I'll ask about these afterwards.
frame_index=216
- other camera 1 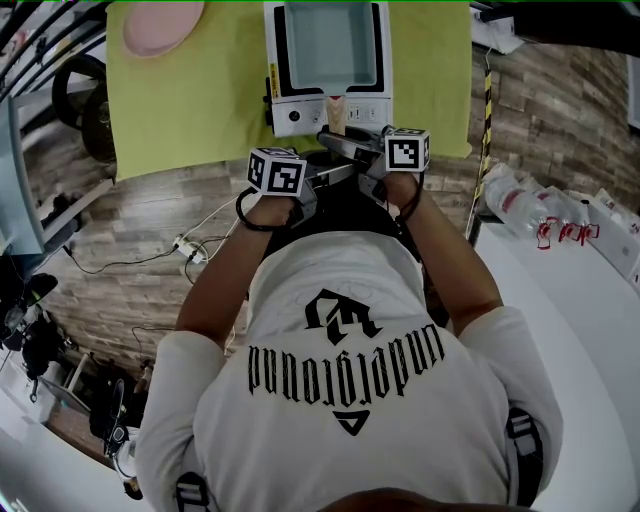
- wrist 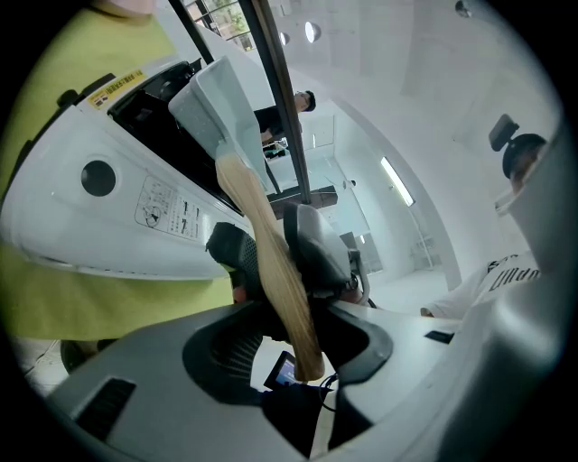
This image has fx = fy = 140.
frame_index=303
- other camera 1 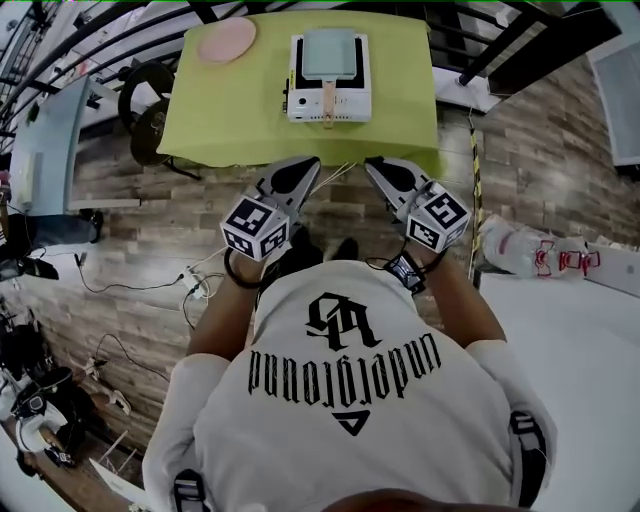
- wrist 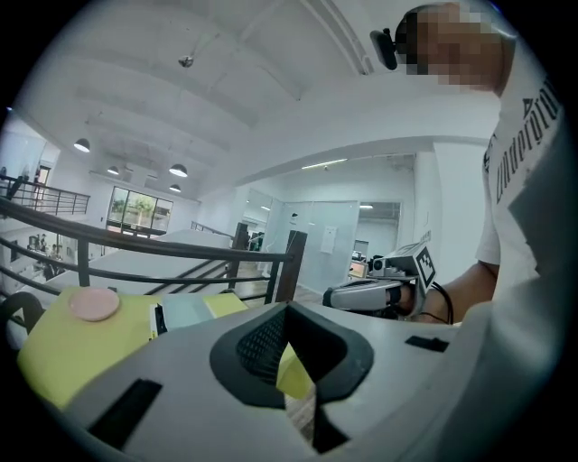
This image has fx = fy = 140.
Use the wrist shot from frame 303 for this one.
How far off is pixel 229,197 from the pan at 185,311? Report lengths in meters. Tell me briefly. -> From the pan at 185,311 to pixel 229,197 it is 3.91 metres.
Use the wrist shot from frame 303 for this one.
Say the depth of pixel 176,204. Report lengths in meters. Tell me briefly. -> In camera coordinates, pixel 176,204 has a depth of 5.88 metres.
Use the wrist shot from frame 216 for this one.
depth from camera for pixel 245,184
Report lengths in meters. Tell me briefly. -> Pixel 245,184 lies at roughly 0.09 metres from the camera.
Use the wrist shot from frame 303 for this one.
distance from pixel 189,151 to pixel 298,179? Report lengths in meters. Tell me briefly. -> The 3D distance between pixel 189,151 and pixel 298,179 comes to 4.41 metres.
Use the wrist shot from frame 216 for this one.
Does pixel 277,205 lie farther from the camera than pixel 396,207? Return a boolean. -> false
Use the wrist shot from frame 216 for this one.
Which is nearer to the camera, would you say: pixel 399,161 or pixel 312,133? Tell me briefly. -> Checking pixel 399,161 against pixel 312,133, the one with less depth is pixel 399,161.
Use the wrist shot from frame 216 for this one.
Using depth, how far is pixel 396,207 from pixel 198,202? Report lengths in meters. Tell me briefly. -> Going straight from pixel 396,207 to pixel 198,202 covers 4.00 metres.
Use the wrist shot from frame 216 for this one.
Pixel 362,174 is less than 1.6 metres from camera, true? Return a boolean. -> false
